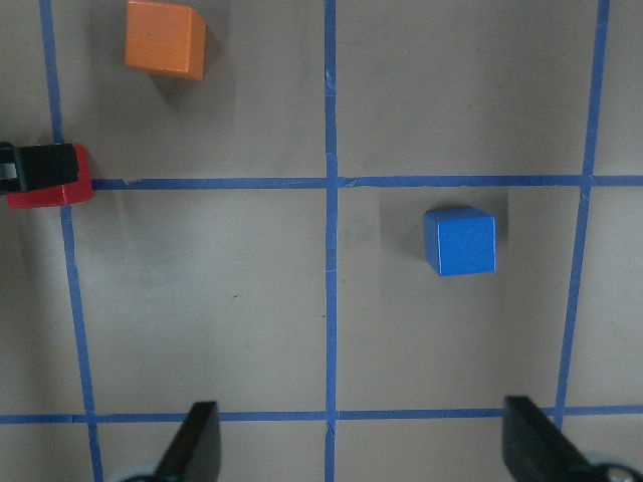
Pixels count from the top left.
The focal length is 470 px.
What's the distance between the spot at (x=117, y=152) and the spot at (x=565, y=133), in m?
About 0.406 m apart.
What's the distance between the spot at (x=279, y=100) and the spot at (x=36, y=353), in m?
About 0.344 m apart.
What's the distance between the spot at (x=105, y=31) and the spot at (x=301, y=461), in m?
About 0.453 m apart.
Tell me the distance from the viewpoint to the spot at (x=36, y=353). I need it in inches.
Estimated at 18.1 in.
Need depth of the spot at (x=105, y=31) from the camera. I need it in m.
I'd estimate 0.400 m.
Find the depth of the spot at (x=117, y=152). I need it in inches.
I'd estimate 16.6 in.
